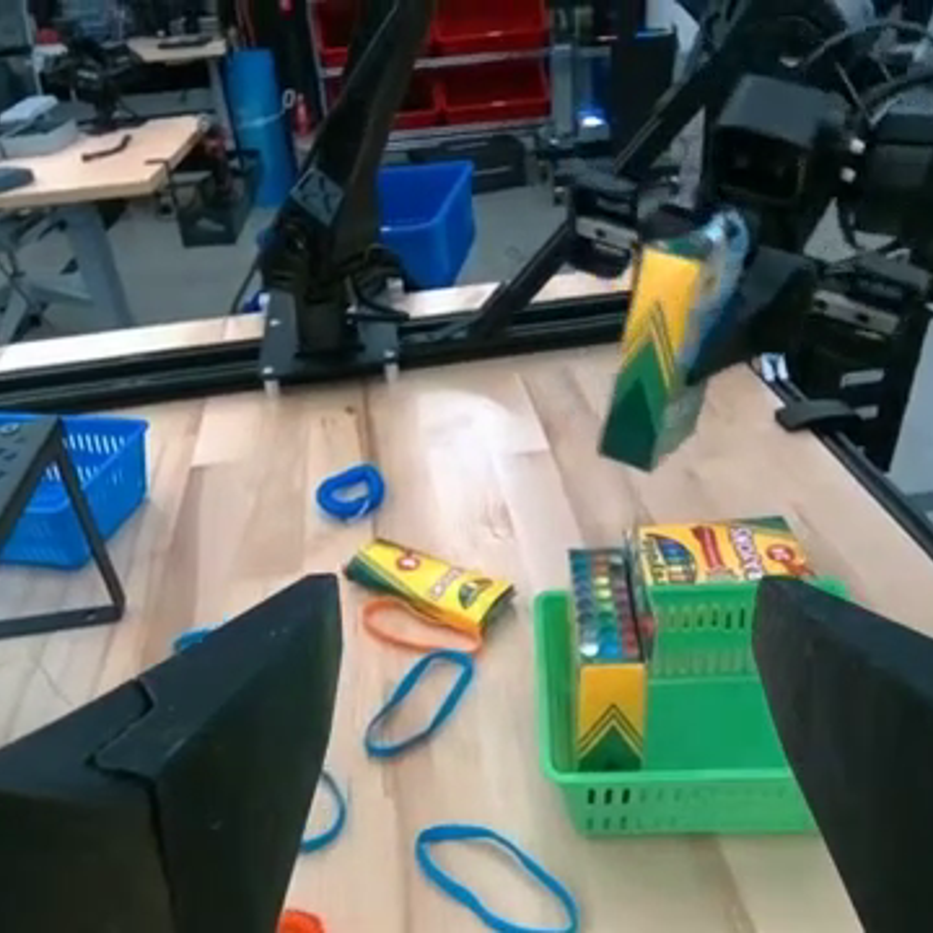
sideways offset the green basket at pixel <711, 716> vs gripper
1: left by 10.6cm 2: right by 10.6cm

2

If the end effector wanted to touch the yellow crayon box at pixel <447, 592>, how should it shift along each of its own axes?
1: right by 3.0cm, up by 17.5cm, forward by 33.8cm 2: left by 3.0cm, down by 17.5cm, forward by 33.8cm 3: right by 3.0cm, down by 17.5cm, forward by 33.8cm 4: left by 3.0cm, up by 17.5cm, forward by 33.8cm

2

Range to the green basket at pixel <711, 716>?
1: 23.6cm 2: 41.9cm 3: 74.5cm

2

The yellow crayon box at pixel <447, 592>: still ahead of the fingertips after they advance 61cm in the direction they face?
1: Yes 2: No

2

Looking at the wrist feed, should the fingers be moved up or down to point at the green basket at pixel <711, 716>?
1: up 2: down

2

